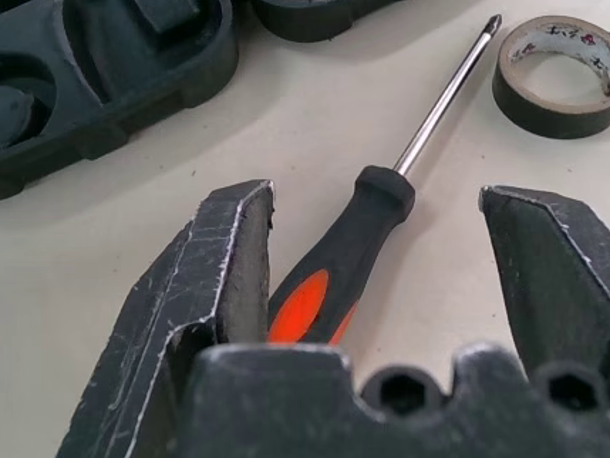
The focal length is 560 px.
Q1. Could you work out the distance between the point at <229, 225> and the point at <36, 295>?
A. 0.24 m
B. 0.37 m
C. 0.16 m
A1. C.

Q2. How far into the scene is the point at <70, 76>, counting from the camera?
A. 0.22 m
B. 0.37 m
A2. A.

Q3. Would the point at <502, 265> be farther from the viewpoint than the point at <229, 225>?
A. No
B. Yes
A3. B.

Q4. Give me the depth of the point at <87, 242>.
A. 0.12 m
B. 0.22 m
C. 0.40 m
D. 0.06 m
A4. B.

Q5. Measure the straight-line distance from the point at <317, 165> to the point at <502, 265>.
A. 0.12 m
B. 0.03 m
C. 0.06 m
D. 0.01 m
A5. A.

